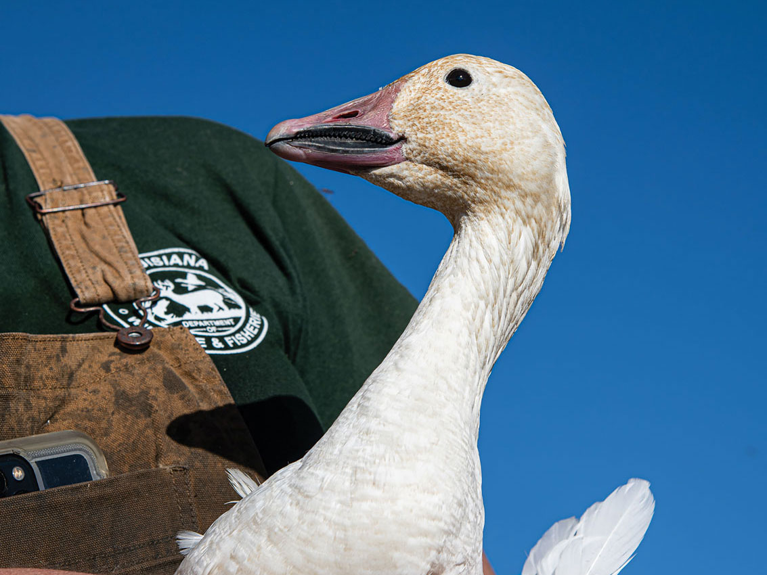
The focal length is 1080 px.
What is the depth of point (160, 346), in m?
0.56
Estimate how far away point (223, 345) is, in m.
0.60
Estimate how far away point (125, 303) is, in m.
0.58
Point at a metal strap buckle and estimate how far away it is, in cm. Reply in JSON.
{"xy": [78, 206], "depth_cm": 59.3}
